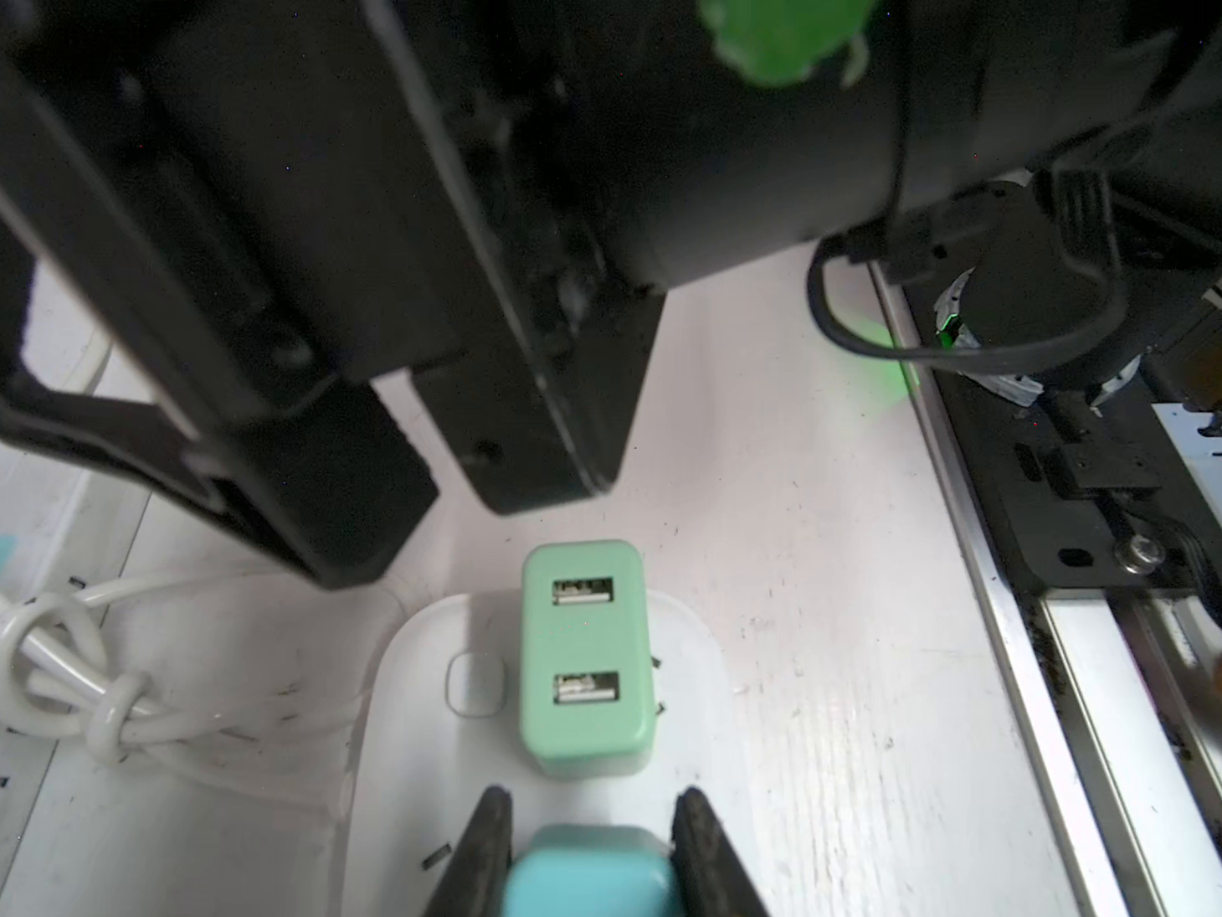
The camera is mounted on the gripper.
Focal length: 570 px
1. Judging by the image, how wide do you think the mint charger is, in centimetres? Return JSON.
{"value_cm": 2.6}
2. Work out whether the white socket block or the mint charger is the more distant one. Return JSON.
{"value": "white socket block"}
3. Report the depth value at the teal USB plug. Answer in centimetres. Return JSON.
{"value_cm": 8.2}
